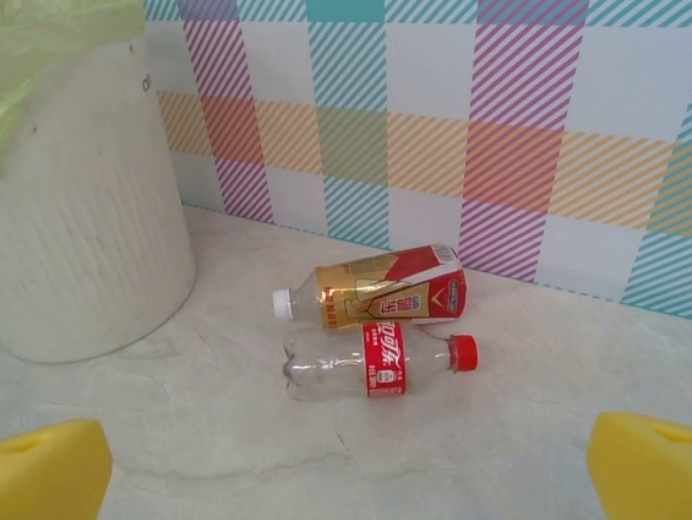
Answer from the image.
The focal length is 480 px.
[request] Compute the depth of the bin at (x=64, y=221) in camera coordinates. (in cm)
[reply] It's roughly 38.4 cm from the lens.
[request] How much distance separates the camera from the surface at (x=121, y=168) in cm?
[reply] It's roughly 40.6 cm from the lens.
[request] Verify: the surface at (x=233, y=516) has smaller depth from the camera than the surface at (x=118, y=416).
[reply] yes
